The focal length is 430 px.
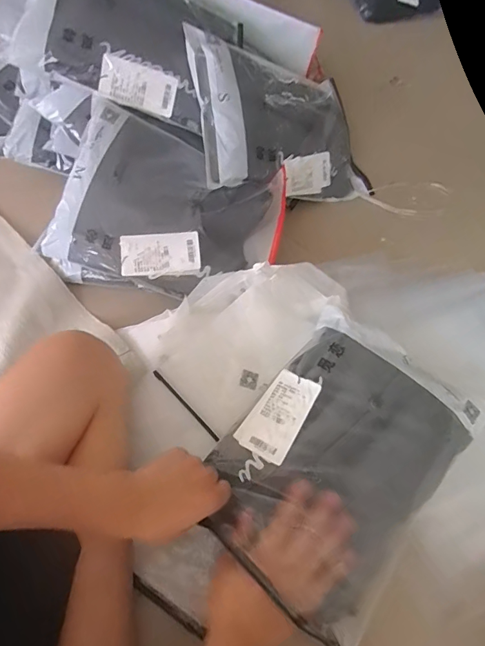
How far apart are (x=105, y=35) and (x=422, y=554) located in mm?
930

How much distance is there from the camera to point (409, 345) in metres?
0.701

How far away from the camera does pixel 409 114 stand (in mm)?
1041

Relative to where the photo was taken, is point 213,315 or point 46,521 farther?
point 213,315

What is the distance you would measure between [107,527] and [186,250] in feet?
1.344

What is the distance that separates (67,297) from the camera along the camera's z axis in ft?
2.343

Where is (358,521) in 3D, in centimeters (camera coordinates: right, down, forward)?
(13.5, 23.1, 49.9)

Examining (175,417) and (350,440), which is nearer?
(350,440)

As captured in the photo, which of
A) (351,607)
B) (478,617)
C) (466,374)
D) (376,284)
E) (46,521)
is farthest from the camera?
(376,284)

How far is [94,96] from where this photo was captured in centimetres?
71.1

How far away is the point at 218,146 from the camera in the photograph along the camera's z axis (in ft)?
2.306

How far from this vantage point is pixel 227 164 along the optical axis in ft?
2.320

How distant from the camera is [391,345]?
2.054 ft

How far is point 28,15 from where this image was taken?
0.678m

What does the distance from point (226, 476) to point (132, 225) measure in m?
0.400

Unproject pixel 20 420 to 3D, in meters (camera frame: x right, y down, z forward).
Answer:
(-0.240, 0.105, 0.463)

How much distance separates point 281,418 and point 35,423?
0.297 m

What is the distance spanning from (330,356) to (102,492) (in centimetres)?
33.9

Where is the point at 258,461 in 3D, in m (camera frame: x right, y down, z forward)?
(0.020, 0.177, 0.548)

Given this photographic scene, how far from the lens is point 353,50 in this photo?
1.220m

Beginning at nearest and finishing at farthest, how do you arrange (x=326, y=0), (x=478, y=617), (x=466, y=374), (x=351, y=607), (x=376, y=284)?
1. (x=351, y=607)
2. (x=478, y=617)
3. (x=466, y=374)
4. (x=376, y=284)
5. (x=326, y=0)

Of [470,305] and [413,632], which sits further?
[470,305]

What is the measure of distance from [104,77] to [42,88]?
14.9cm
